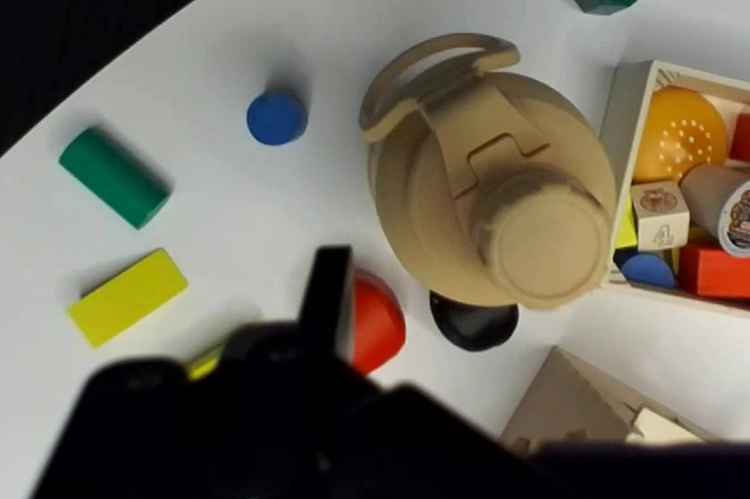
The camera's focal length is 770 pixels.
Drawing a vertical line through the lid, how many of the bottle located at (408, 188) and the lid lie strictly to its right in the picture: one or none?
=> none
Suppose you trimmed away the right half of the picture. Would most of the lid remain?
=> no
